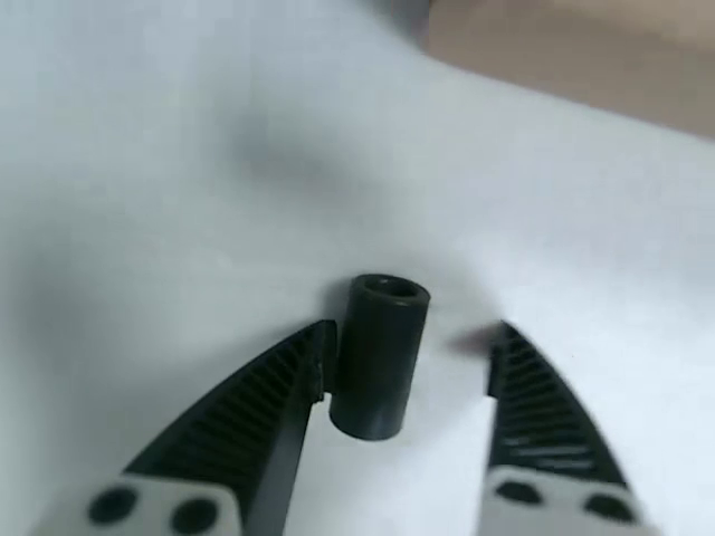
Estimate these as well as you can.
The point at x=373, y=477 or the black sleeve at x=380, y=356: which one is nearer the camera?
The black sleeve at x=380, y=356.

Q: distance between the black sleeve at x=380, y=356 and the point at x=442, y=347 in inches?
0.8 inches.

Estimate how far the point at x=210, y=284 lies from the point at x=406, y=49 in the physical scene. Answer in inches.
2.8 inches.

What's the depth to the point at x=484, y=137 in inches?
4.5 inches.

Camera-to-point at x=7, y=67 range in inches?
4.3 inches.

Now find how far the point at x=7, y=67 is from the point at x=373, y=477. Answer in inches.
5.4 inches.

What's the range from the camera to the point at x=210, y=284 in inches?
5.0 inches.

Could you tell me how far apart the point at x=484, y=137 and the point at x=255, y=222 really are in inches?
2.2 inches.

